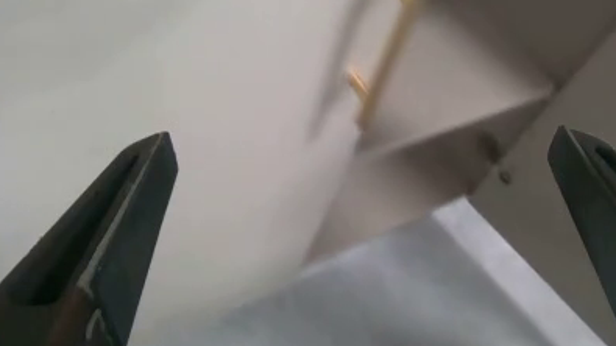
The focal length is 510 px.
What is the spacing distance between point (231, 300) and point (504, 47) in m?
0.559

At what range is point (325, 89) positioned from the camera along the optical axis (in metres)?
0.408

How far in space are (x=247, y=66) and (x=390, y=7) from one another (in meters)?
0.110

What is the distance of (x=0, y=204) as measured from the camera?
0.325 metres

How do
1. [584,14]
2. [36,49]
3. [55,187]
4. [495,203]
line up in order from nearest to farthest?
[36,49]
[55,187]
[584,14]
[495,203]

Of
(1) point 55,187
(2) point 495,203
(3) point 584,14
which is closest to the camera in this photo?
(1) point 55,187

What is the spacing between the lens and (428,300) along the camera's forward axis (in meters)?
0.965

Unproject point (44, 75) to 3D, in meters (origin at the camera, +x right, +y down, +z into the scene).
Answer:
(-0.133, -0.049, 0.261)

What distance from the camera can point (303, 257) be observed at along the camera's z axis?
756mm

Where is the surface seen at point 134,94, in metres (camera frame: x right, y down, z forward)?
(-0.102, -0.047, 0.305)

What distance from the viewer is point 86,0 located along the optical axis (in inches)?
9.31

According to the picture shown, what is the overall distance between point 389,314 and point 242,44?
72.6 centimetres

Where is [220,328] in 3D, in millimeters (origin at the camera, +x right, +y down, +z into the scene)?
(-143, 256, 848)

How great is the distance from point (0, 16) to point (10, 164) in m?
0.107

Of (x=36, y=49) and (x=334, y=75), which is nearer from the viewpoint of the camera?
(x=36, y=49)

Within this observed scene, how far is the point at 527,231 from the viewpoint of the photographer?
89.2 centimetres

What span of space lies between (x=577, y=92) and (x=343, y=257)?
1.634 ft

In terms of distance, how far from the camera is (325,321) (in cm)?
89.6

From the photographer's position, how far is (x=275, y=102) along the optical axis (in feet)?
1.273

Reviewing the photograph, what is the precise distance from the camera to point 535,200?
85.1 centimetres

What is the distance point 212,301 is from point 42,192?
0.428 metres

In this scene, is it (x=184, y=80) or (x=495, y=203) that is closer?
(x=184, y=80)

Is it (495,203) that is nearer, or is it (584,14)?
(584,14)
